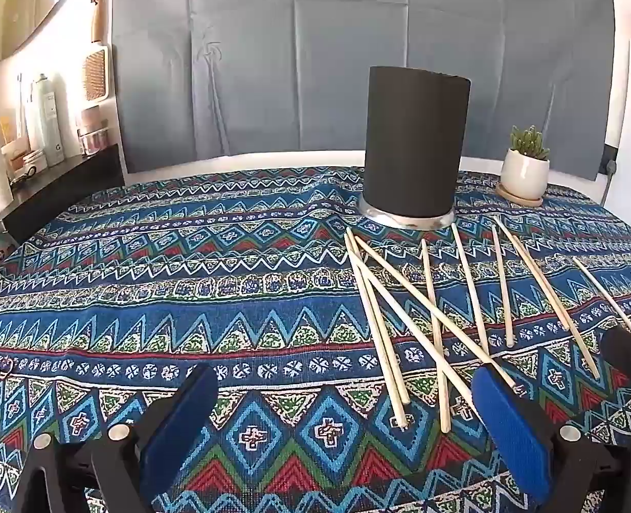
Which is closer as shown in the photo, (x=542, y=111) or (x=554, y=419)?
(x=554, y=419)

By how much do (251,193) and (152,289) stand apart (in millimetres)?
213

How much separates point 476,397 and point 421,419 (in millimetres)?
53

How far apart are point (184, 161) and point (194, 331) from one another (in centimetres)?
50.1

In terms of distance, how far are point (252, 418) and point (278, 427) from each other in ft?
0.047

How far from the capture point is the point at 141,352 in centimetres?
17.6

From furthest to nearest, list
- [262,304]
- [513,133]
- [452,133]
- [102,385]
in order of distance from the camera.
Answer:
[513,133], [452,133], [262,304], [102,385]

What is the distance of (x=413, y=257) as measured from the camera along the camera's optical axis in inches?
10.44

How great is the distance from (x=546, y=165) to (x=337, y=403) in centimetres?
45.0

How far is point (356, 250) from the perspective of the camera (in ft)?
0.887

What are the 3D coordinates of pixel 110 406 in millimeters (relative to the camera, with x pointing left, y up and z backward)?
(122, -83, -139)

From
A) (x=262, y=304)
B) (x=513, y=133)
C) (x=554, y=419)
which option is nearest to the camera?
(x=554, y=419)

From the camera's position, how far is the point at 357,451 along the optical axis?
0.409 ft

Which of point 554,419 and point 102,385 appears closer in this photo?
point 554,419

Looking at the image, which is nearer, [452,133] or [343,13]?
[452,133]

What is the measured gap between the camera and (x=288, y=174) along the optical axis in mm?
462

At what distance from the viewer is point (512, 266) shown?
9.99 inches

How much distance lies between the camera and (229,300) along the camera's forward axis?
0.221 metres

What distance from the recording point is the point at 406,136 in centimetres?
27.6

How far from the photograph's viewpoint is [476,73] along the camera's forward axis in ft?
1.607

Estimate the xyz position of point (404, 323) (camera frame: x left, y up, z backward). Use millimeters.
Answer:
(-58, -43, -195)

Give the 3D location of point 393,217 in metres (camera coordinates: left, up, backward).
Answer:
(-0.081, 0.041, -0.318)

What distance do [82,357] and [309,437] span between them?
0.542 ft
